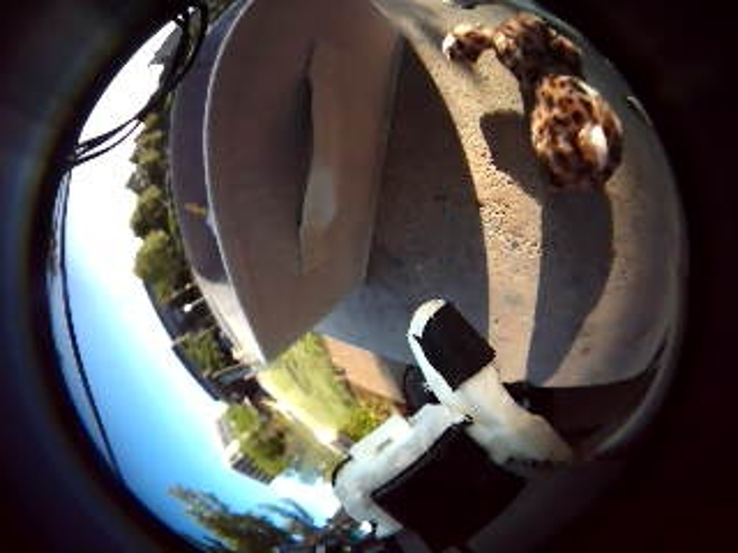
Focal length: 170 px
Prompt: Work out how far the point at 402,309 is from the camera's viewpoint. (in inches)
Response: 9.6 inches

Prompt: The point at 344,194 — depth? (in inches)
Response: 5.1 inches

Prompt: Along the viewing direction, how far away is the point at 261,351? (in inches)
Response: 4.4 inches

Prompt: Depth-wise, which is further back, the point at 360,259 or the point at 490,203?
Response: The point at 360,259

Prompt: Could you estimate how far the point at 370,194 is from the camera? (in inches)
Response: 6.4 inches

